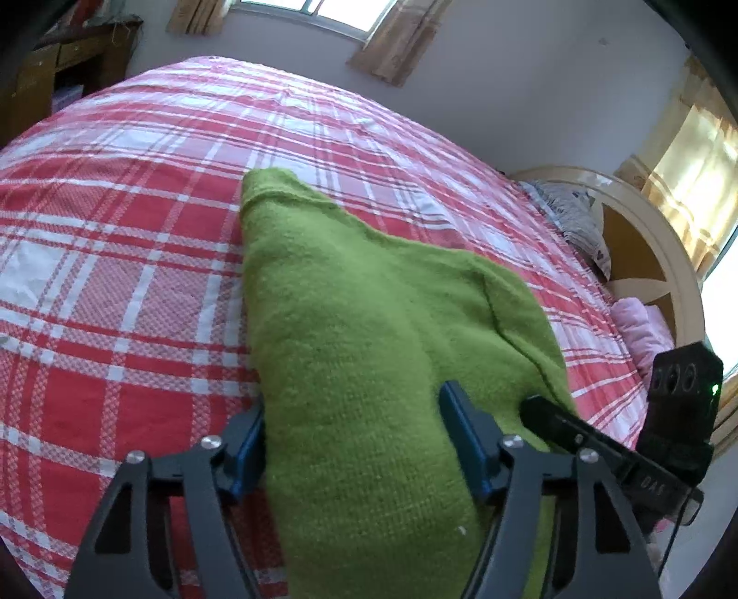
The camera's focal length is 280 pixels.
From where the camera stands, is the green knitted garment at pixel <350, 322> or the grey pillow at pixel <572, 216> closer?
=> Going with the green knitted garment.
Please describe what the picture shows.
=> The picture shows a dark gripper with a piece of green fabric between its fingers, above a bed with a red and white plaid cover, with pillows, curtains and windows in the background.
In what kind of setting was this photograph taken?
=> The photograph was taken in a bedroom, above a bed with a red and white plaid cover.
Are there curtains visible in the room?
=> Yes, curtains are visible in the room.
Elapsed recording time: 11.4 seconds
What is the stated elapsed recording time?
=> 11.4 seconds
